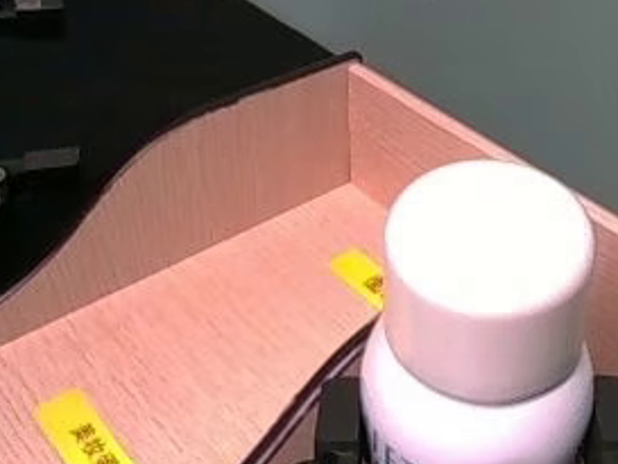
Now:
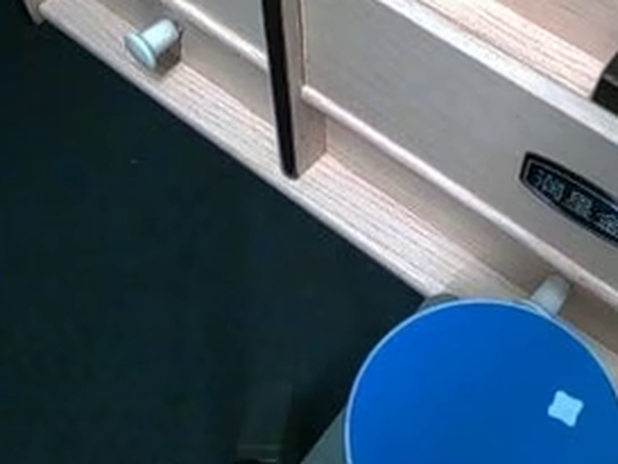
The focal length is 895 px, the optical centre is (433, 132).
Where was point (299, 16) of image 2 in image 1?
out of view
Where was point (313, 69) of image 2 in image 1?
out of view
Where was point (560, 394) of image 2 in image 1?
out of view
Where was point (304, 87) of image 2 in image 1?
out of view
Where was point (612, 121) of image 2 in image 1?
out of view
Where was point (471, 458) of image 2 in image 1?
out of view
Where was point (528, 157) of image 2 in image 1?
out of view
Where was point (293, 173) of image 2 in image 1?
out of view
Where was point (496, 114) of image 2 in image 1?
out of view
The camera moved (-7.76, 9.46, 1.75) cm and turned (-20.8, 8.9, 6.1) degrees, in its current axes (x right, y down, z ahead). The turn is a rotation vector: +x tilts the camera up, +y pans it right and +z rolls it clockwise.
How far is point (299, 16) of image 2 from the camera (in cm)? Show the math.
Same point in image 1: out of view, so can't triangulate
Depth ≈ 20.6 cm
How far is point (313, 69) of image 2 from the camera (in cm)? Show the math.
Same point in image 1: out of view, so can't triangulate
Depth ≈ 21.8 cm
